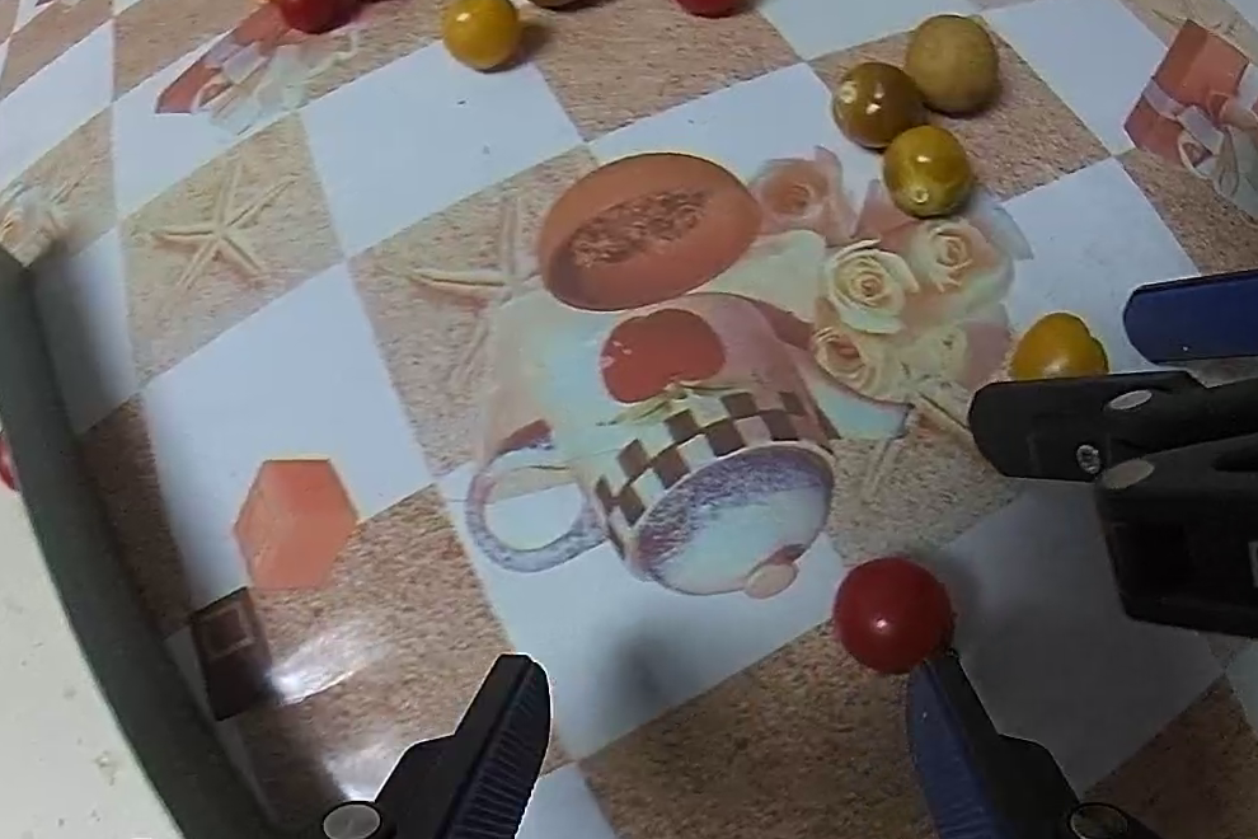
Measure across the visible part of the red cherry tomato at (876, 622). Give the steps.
Actual size ≈ 2.2 cm
Opposite edges: (839, 644), (944, 585)
Size in the image = √((944 - 839)² + (644 - 585)²) = 120 px
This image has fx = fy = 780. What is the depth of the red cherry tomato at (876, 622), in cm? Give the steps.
Depth = focal length × actual size / size in the image = 780 × 2.2 / 120 = 14.3 cm
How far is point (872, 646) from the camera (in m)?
0.14
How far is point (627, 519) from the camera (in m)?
0.16
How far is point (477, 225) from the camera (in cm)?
17.4
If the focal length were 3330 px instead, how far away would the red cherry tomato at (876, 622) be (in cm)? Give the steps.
Depth = focal length × actual size / size in the image = 3330 × 2.2 / 120 = 61.1 cm
